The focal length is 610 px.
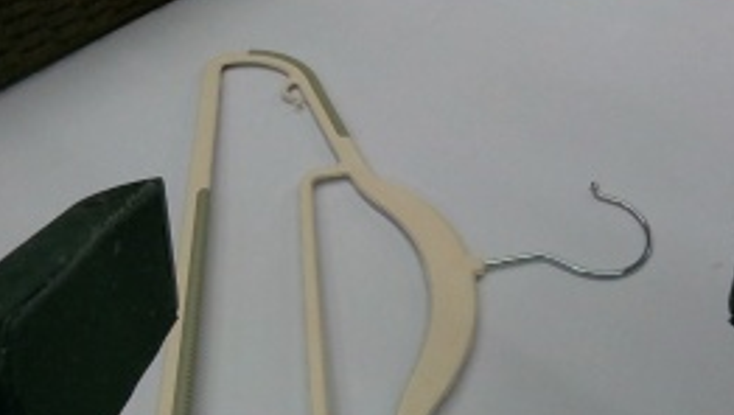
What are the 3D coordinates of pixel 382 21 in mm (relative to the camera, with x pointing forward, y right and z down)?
(418, 11, -131)

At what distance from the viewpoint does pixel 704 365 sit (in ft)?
0.716

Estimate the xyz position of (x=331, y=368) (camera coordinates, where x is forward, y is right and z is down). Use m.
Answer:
(0.240, -0.013, 0.062)

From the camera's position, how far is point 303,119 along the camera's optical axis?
35.3 centimetres

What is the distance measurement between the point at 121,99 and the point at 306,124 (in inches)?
5.23

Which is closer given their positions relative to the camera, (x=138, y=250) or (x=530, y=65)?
(x=138, y=250)

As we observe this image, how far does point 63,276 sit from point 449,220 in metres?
0.226

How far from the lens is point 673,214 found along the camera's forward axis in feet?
0.875

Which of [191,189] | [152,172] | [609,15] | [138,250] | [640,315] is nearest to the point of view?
[138,250]

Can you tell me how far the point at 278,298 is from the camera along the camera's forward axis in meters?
0.268

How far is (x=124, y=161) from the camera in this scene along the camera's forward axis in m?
0.349

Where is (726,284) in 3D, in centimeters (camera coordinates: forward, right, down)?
(23.9, 14.4, 3.1)

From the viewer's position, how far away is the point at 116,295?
0.080 meters

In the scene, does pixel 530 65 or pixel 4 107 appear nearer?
pixel 530 65

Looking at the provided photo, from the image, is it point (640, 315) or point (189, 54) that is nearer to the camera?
point (640, 315)

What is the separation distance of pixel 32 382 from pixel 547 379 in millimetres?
193

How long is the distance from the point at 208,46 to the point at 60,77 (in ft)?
0.340

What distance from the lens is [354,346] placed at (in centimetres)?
24.6

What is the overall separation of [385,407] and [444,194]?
109 millimetres

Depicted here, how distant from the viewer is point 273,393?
237mm

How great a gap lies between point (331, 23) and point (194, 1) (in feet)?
0.420

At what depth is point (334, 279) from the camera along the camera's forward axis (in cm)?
27.1

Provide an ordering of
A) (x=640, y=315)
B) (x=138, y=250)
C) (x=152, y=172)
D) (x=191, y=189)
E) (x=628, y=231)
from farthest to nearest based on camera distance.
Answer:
(x=152, y=172)
(x=191, y=189)
(x=628, y=231)
(x=640, y=315)
(x=138, y=250)
